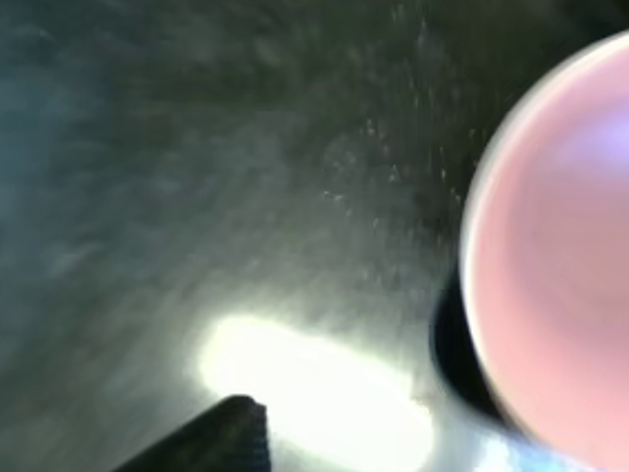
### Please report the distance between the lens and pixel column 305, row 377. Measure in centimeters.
21 cm

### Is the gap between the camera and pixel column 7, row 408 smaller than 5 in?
no

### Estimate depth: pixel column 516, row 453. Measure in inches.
8 in

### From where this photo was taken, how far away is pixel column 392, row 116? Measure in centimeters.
20 cm

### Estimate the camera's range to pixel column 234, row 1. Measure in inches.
8 in

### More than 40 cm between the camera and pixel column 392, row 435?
no

